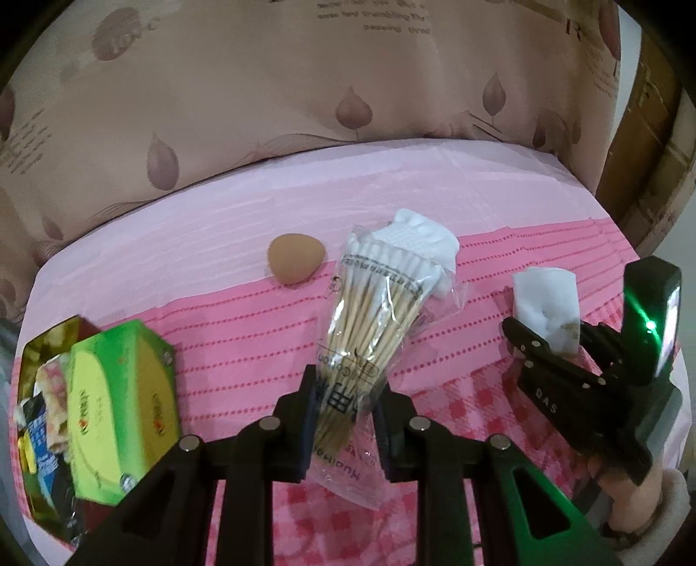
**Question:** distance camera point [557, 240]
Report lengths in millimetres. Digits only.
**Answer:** 257

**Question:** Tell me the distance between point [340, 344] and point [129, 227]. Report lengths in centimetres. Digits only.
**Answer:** 38.5

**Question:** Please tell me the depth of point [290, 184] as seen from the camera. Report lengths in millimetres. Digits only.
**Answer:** 307

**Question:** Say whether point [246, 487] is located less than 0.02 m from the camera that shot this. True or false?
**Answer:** false

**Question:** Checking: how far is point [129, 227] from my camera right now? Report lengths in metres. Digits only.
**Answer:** 0.291

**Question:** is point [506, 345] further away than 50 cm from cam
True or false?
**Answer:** false

